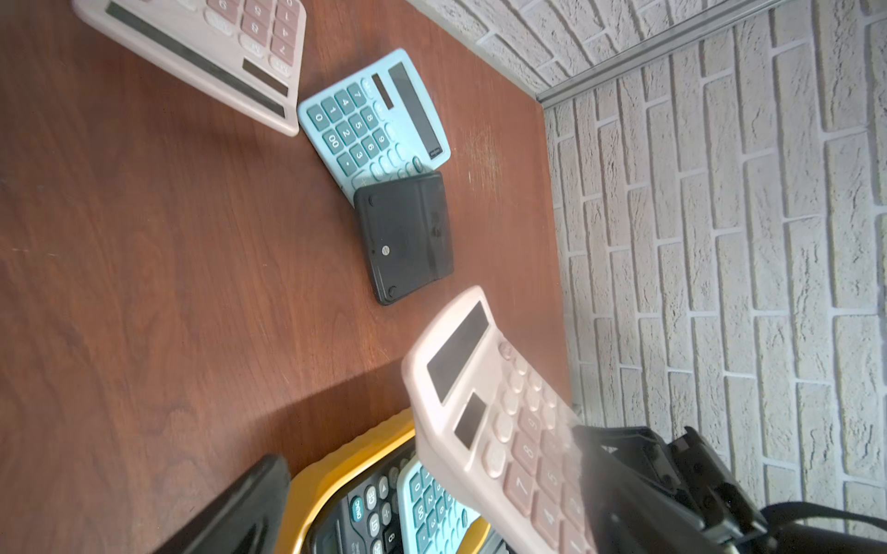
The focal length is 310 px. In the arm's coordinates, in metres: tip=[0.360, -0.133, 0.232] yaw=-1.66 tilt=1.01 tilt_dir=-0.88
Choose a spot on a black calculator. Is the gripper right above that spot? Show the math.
Black calculator: pixel (355, 526)
Spot straight below the gripper: (221, 390)
Error right in the image ~ 0.084 m
Error up in the image ~ -0.101 m
Image right, in the arm's axes = (cos(yaw), sin(yaw)) = (cos(-1.66), sin(-1.66)) = (-0.089, -0.996)
Image up, in the arm's axes = (-sin(yaw), cos(yaw)) = (0.996, -0.089)
Move = error right * image right + error up * image up = 0.084 * (-0.089, -0.996) + (-0.101) * (0.996, -0.089) = (-0.108, -0.075) m
Target = tip + move = (0.360, -0.133) + (-0.108, -0.075) = (0.252, -0.208) m
Length of the move = sqrt((-0.108)**2 + (-0.075)**2) = 0.131 m
Lined up (within 0.02 m)? 0.131 >= 0.02, so no
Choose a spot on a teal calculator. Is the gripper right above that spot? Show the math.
Teal calculator: pixel (371, 122)
Spot straight below the gripper: (221, 390)
Error right in the image ~ 0.108 m
Error up in the image ~ 0.260 m
Image right, in the arm's axes = (cos(yaw), sin(yaw)) = (cos(-1.66), sin(-1.66)) = (-0.089, -0.996)
Image up, in the arm's axes = (-sin(yaw), cos(yaw)) = (0.996, -0.089)
Move = error right * image right + error up * image up = 0.108 * (-0.089, -0.996) + 0.260 * (0.996, -0.089) = (0.249, -0.131) m
Target = tip + move = (0.360, -0.133) + (0.249, -0.131) = (0.609, -0.264) m
Length of the move = sqrt(0.249**2 + (-0.131)**2) = 0.281 m
Lined up (within 0.02 m)? 0.281 >= 0.02, so no
